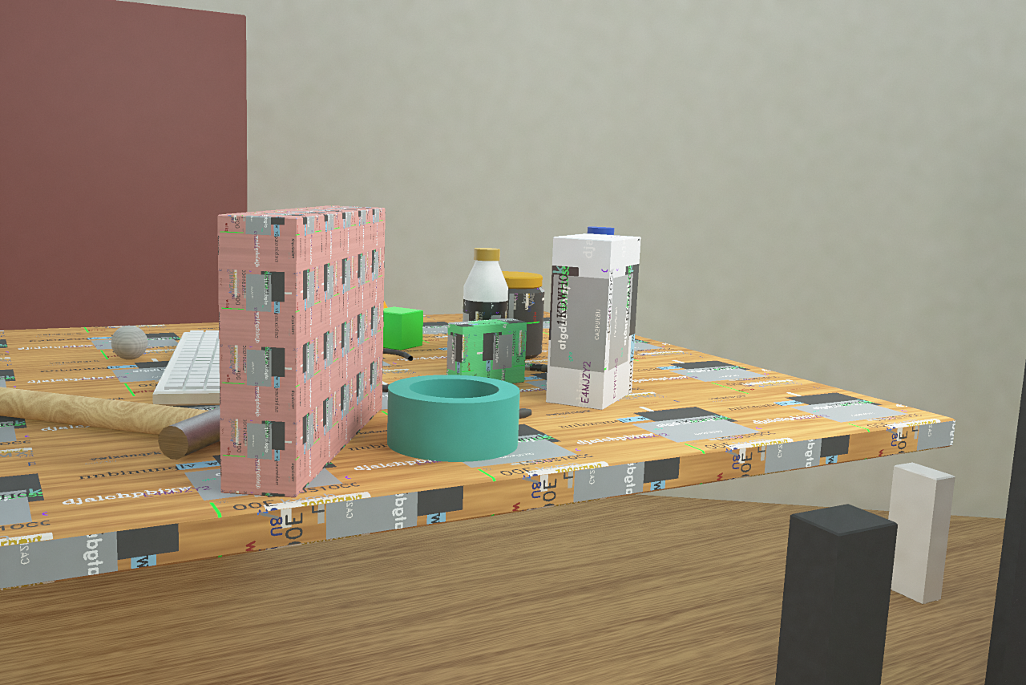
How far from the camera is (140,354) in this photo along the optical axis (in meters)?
1.127

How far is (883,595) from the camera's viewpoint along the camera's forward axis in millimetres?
2053

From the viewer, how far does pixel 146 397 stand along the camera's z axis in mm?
949

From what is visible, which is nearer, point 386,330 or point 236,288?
point 236,288

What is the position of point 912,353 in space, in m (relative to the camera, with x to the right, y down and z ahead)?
(1.385, 0.038, 3.368)

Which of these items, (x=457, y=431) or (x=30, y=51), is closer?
(x=457, y=431)

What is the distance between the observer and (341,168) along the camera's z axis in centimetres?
345.3

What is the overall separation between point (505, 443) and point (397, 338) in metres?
0.492

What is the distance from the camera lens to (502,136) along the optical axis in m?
3.381

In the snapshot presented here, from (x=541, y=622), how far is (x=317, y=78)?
6.664ft

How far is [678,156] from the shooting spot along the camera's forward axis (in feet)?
10.946

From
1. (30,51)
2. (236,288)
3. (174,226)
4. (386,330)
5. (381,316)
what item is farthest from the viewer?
(174,226)

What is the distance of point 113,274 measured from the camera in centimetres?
266.0

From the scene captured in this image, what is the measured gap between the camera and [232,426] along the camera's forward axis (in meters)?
0.668

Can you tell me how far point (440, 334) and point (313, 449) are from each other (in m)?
0.694

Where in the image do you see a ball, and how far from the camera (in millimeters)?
[129,342], 1110 millimeters

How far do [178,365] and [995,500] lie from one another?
3.201 m

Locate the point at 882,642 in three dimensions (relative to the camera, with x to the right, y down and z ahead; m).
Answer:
(0.791, 0.642, 2.078)
